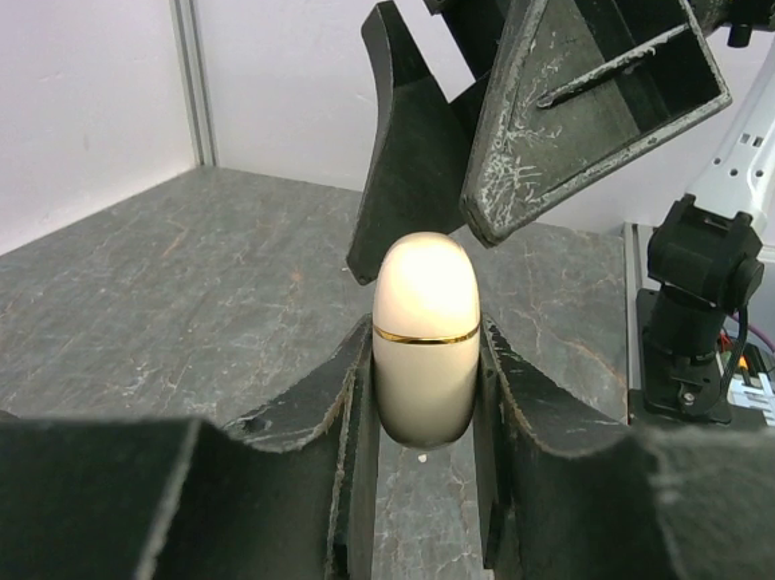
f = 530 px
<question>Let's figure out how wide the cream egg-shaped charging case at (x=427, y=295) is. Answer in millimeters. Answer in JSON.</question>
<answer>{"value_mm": 22}</answer>
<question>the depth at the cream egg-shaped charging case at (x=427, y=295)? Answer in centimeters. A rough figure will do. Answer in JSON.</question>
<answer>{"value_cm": 10}</answer>
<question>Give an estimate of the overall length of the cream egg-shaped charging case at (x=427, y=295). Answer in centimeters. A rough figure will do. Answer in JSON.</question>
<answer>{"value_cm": 5}</answer>
